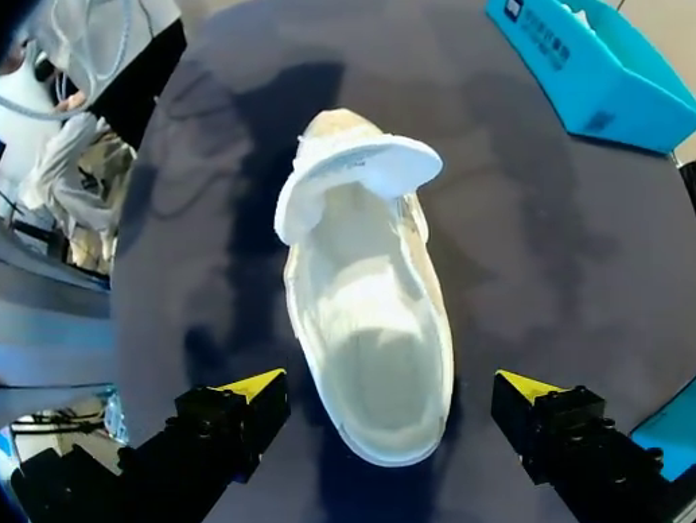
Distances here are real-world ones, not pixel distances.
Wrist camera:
Distance between the point at (259, 105) and the point at (260, 297) please
Tell me briefly.
Answer:
0.252 meters or so.
Along the viewing direction, how far away is the point at (272, 256)? Answer in a sentence.
Answer:
Its depth is about 0.268 meters.
From the camera's point of view, which is nearer: the point at (259, 105) or the point at (517, 243)? Answer in a sentence.
Answer:
The point at (517, 243) is closer.
How far away from the viewer does the point at (342, 55) sit? Tell me briefly.
Answer:
Close to 0.339 meters.
How far into the scene is the point at (253, 287), counting from the camera? Answer in a sentence.
Answer:
It's about 0.263 meters away.
Tell me the distance between the camera and the point at (341, 31). Answer in a sentence.
Answer:
I'd say 0.362 meters.
For this image, determine the depth of the point at (260, 297). Answer in a sentence.
Answer:
It's about 0.259 meters away.
